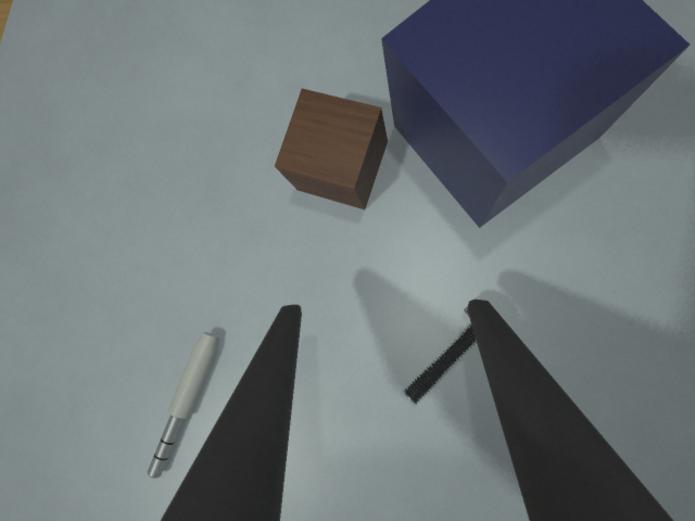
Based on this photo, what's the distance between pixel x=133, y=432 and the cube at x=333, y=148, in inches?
Approximately 6.5 in.
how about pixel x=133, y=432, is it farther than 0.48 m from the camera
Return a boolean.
False
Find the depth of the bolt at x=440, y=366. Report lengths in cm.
Looks like 18.4 cm.
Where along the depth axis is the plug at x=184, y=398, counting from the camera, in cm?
Depth: 20.3 cm.
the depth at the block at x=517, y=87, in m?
Estimated at 0.138 m.
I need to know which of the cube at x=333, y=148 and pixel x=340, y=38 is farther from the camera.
It would be pixel x=340, y=38.
